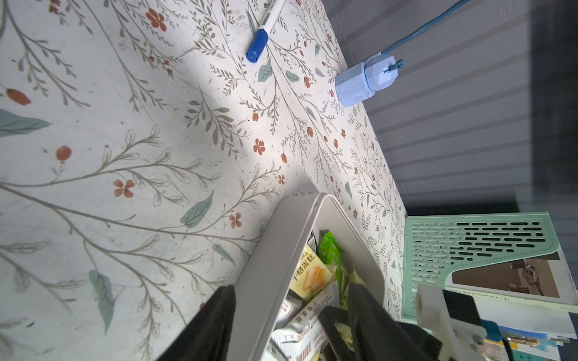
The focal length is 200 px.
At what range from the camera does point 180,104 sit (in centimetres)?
16.7

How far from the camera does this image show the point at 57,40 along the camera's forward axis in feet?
0.391

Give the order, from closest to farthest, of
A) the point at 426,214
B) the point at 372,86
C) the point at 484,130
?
1. the point at 372,86
2. the point at 484,130
3. the point at 426,214

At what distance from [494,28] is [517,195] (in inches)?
14.95

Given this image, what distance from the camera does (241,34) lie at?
0.741ft

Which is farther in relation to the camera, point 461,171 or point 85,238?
point 461,171

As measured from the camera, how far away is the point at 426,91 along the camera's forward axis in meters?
0.439

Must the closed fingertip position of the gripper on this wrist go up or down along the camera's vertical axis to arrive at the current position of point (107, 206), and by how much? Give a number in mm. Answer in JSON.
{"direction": "up", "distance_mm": 35}

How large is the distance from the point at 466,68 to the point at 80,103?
0.561 metres

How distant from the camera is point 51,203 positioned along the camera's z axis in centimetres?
10.9

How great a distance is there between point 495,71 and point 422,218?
1.168 ft

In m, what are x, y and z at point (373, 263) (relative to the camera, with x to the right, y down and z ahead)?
(0.116, 0.105, 0.275)

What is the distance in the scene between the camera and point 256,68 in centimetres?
23.7

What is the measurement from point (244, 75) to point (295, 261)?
187mm

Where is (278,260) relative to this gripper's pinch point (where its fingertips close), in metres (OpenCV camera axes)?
(-0.008, 0.014, 0.078)

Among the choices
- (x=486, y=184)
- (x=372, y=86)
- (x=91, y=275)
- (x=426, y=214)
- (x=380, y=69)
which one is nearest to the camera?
(x=91, y=275)

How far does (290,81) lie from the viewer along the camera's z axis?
0.282 meters

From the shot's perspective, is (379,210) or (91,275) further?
(379,210)

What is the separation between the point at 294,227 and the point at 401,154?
48.3 centimetres

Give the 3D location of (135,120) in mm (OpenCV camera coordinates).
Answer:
(-108, -40, 143)

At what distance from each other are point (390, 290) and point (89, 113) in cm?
55.4

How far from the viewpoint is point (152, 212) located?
143 mm

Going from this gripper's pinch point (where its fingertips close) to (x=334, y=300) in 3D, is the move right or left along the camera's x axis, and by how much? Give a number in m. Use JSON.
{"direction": "right", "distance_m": 0.051}

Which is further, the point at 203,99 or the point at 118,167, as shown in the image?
the point at 203,99

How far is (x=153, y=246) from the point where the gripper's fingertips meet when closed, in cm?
10.5

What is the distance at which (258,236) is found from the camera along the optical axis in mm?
208

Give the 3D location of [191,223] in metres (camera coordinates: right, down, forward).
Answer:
(-0.077, 0.032, 0.161)
